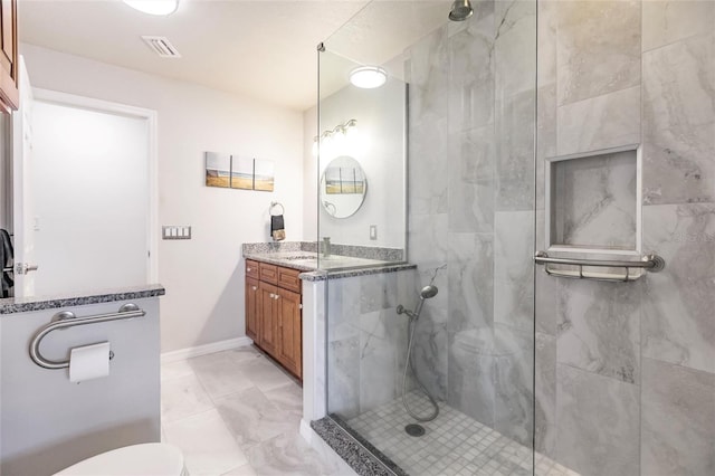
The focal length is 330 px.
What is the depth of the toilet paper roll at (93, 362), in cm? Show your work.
Endpoints: (69, 356), (113, 356)
Real size ≈ 16.9 cm
Apparent size = 113 - 69 = 44 px
Distance = focal length * real size / apparent size = 330 * 16.9 / 44 = 126.7 cm
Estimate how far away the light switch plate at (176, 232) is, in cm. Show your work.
Endpoints: (161, 232), (191, 232)
Real size ≈ 26.3 cm
Apparent size = 191 - 161 = 30 px
Distance = focal length * real size / apparent size = 330 * 26.3 / 30 = 289.3 cm
